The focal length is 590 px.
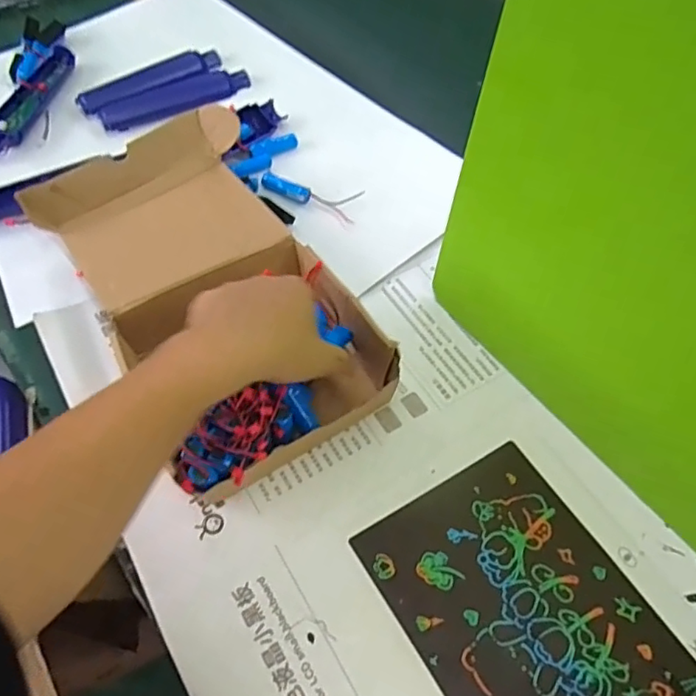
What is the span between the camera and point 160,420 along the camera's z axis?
0.301 m

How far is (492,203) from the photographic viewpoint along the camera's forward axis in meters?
0.567

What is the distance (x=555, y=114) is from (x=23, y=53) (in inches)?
22.65

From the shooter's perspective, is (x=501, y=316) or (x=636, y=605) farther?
(x=501, y=316)

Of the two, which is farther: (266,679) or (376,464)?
(376,464)

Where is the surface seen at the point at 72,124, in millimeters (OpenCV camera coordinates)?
(-291, -236, 620)

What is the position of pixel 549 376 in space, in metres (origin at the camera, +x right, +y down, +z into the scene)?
(0.192, 0.027, 0.559)

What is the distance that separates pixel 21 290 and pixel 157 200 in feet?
0.457

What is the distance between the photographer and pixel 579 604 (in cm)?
37.8

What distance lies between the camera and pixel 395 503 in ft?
1.360

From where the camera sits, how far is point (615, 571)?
1.282ft

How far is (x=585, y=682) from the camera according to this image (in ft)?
1.159

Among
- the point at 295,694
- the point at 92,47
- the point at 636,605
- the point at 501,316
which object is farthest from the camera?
the point at 92,47

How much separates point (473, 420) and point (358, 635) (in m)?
0.176

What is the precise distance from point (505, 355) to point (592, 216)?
150mm

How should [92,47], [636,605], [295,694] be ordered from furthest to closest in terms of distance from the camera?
[92,47]
[636,605]
[295,694]

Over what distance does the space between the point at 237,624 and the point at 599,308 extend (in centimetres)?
40.8

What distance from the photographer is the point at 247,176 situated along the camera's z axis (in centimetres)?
56.7

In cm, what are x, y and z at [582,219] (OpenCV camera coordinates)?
(21.7, -11.9, 54.7)

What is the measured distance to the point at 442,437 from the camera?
44.3cm

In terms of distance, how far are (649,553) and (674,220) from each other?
0.286 m

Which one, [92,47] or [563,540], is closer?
[563,540]

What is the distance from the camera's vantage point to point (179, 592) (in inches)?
14.73
